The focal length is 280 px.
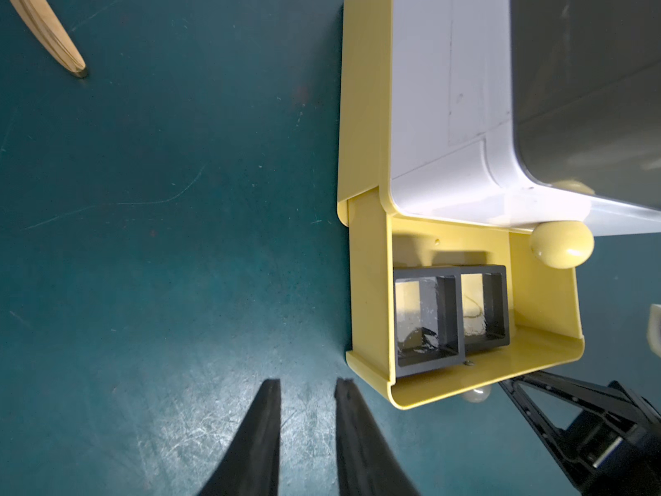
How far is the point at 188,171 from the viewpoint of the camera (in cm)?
18.3

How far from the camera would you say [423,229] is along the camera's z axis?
0.255 metres

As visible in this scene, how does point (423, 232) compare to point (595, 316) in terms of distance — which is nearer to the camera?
point (423, 232)

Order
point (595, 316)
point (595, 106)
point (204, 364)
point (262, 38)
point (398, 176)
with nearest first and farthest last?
1. point (595, 106)
2. point (398, 176)
3. point (204, 364)
4. point (262, 38)
5. point (595, 316)

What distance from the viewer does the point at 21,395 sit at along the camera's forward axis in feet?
0.473

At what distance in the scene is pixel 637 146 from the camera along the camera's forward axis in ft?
0.251

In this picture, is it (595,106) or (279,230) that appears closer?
(595,106)

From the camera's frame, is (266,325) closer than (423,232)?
Yes

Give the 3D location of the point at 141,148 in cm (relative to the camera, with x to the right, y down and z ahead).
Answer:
(-12.5, -6.2, 17.3)

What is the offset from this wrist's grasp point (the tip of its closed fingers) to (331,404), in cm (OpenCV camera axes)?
(0.7, 6.5, 12.3)

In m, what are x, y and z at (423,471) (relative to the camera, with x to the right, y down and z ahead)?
(0.080, 0.183, 0.252)

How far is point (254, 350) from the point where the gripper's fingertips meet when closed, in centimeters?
11.3

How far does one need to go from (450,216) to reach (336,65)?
0.159 m

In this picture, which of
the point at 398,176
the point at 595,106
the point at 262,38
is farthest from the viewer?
the point at 262,38

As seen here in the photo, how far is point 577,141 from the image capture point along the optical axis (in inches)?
3.34

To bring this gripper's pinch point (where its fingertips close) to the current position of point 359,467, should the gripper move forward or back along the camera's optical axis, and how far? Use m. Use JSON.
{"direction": "back", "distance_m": 0.035}

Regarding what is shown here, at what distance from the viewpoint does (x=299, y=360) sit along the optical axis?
0.688 feet

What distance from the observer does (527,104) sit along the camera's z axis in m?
0.095

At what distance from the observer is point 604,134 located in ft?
0.261

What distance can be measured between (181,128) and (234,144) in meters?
0.036

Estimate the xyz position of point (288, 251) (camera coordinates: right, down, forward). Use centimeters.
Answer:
(-3.3, 0.2, 21.0)

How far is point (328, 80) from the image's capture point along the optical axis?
0.232 meters

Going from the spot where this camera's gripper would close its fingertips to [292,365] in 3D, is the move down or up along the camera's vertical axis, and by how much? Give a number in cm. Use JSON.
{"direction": "down", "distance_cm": 3.3}

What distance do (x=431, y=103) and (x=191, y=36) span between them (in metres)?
0.175

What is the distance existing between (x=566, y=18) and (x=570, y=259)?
12.7 cm

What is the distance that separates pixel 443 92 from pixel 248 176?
13.4cm

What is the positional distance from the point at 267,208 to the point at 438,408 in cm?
22.6
